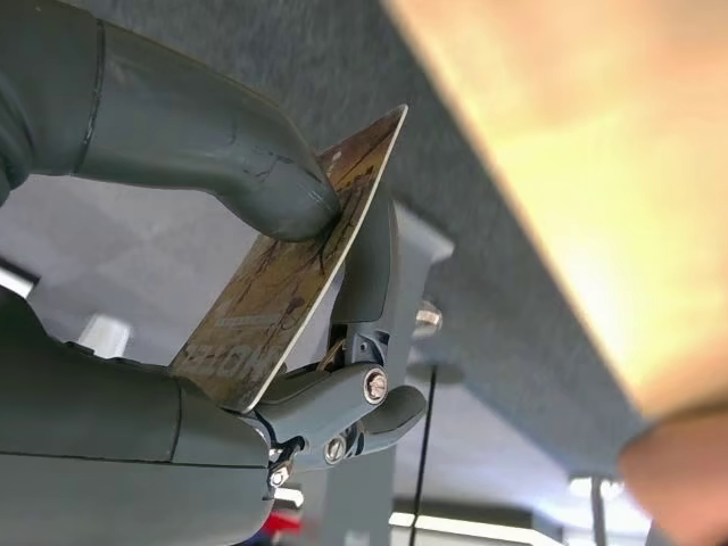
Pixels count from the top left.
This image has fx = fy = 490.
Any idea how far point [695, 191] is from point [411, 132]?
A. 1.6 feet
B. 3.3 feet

B

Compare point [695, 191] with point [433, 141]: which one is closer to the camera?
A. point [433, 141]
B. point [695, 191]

B

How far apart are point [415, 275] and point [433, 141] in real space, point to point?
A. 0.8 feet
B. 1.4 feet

B

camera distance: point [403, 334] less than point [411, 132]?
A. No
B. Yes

A

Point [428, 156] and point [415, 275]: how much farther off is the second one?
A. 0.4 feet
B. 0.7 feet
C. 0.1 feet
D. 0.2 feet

B

